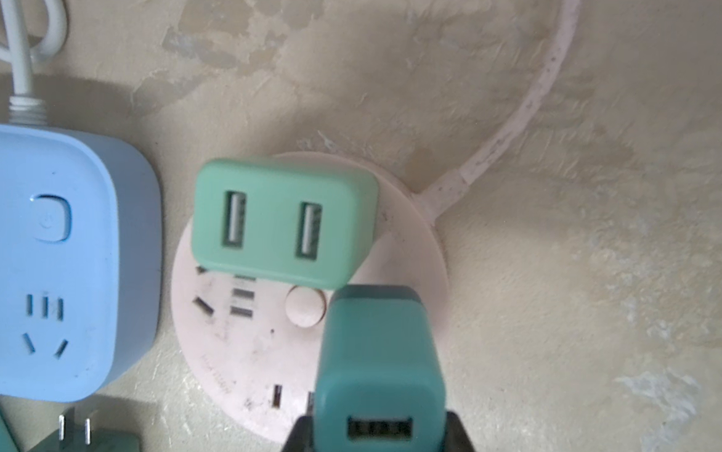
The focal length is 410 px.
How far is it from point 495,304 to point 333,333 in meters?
0.095

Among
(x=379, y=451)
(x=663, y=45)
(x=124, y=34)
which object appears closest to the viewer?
(x=379, y=451)

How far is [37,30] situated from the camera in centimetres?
17.7

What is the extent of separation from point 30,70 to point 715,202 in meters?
0.265

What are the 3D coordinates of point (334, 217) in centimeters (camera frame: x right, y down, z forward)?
(-0.6, -0.2, 9.5)

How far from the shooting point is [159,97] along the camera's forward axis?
174 millimetres

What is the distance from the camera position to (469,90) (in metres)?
0.157

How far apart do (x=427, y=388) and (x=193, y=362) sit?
0.353 feet

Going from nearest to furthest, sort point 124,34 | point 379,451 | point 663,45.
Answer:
1. point 379,451
2. point 663,45
3. point 124,34

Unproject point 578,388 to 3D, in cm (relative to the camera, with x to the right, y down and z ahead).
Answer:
(8.8, 6.1, 16.7)

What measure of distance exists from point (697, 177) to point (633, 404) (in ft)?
0.283

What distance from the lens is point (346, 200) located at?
9.4 cm

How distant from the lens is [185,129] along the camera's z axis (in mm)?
175

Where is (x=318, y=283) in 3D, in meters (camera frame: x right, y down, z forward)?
(-0.010, 0.013, 0.098)

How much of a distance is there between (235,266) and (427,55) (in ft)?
0.348

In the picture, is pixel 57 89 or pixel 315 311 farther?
pixel 57 89

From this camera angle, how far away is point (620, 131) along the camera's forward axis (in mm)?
151

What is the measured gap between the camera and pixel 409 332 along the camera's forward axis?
0.306 feet

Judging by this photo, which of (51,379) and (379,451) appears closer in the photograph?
(379,451)

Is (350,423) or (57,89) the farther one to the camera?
(57,89)

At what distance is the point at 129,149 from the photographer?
0.559ft

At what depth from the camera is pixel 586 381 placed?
16.6 cm
